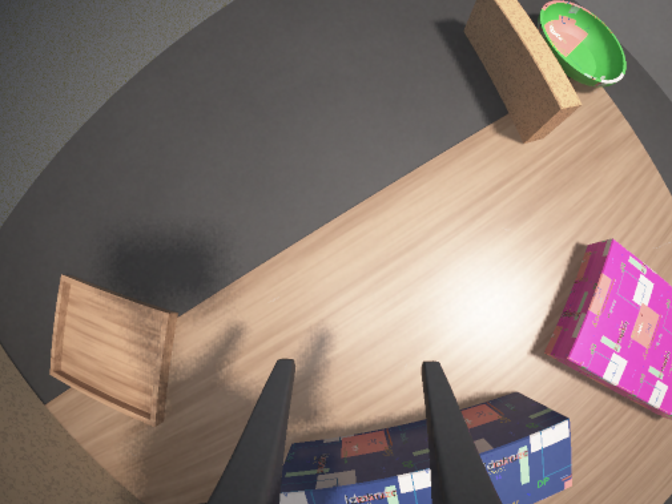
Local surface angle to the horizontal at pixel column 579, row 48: 2 degrees
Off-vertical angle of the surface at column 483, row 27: 0 degrees
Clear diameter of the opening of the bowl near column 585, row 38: 75 mm
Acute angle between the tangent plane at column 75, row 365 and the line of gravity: 90 degrees
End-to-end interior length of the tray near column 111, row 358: 83 mm
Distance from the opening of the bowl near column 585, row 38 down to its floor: 21 mm
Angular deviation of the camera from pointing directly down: 7 degrees
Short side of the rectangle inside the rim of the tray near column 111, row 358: 63 mm
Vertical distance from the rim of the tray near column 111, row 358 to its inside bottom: 8 mm
